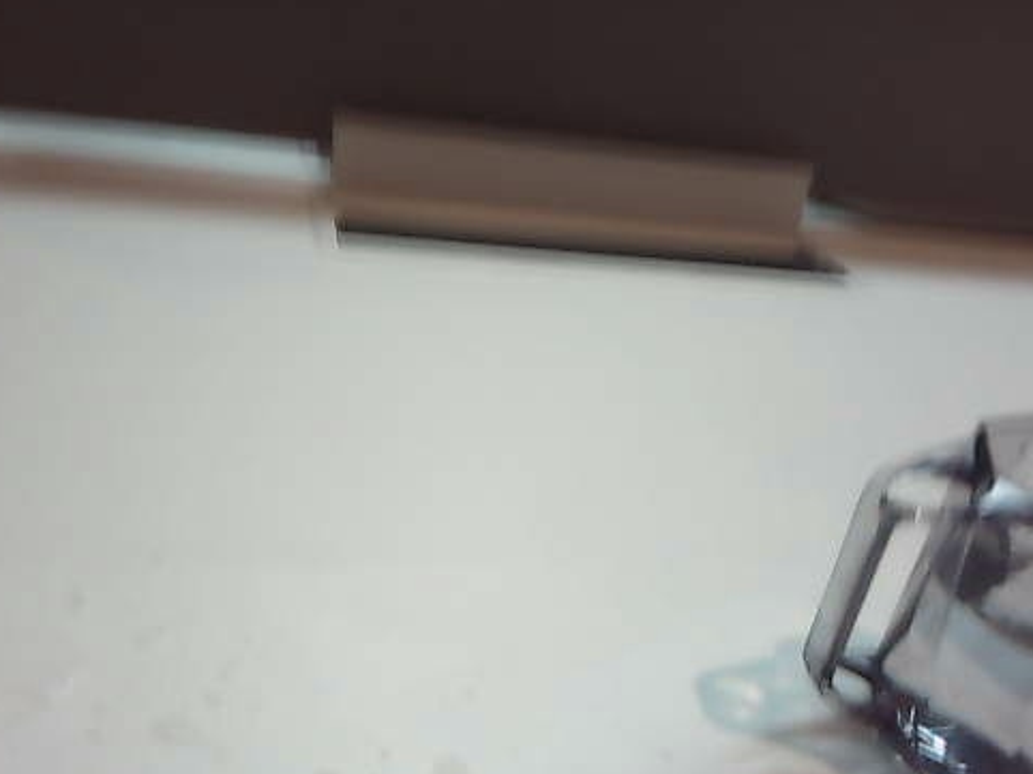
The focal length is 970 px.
Listing the grey metal bracket and the mug by position from left to right, someone accidentally reversed the order. Which ended up last, the mug or the grey metal bracket? Return JSON. Answer: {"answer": "the grey metal bracket"}
In a Cartesian frame with y pointing up over the image, would subtracting the y of the grey metal bracket from the y of the mug give a positive or negative number? Return JSON. Answer: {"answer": "negative"}
Suppose the grey metal bracket stays put and the mug gets nudged away from it. Seen from the camera, does the mug slide left or right? Return JSON. Answer: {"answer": "right"}
If they were matching objects, which would take up fewer pixels in this wrist-camera shot, the grey metal bracket or the mug? Return JSON. Answer: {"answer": "the grey metal bracket"}
To make the mug as far from the camera as the grey metal bracket, which way would the mug need to move, away from the camera or toward the camera? Return JSON. Answer: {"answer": "away from the camera"}
